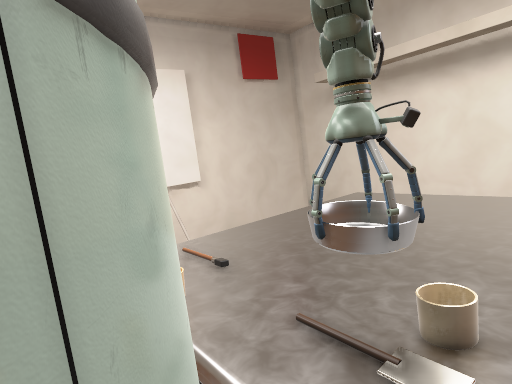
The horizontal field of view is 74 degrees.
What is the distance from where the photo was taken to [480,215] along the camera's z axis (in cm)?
126.3

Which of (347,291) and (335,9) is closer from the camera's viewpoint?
(335,9)

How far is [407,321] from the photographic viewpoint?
0.630m

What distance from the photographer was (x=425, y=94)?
8.600 feet

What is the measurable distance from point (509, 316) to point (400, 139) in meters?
2.460

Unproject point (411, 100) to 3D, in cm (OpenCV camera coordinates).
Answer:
(124.4, -73.2, 271.6)

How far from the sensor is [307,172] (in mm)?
3784

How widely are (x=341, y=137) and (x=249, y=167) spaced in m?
2.847

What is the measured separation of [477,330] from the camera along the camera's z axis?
535mm

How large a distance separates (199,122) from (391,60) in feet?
5.333

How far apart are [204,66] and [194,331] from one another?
2.754m

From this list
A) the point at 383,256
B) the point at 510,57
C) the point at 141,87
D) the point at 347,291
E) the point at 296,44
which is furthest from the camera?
the point at 296,44

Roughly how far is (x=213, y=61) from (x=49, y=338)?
330.7cm

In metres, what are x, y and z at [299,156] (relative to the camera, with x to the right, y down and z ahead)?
(0.482, -0.393, 3.759)

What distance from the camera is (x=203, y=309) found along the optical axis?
78.8 centimetres

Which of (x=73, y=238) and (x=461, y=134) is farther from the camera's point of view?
(x=461, y=134)

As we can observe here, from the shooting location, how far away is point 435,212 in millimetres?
1391

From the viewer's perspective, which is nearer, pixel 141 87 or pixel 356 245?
pixel 141 87

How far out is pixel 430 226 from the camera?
47.50 inches

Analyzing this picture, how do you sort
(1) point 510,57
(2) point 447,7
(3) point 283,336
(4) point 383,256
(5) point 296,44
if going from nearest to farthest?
(3) point 283,336 → (4) point 383,256 → (1) point 510,57 → (2) point 447,7 → (5) point 296,44

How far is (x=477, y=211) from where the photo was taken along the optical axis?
1.323 m

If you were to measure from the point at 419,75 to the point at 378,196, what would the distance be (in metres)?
1.316

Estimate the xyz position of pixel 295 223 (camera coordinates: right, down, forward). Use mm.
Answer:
(177, 141, 1518)
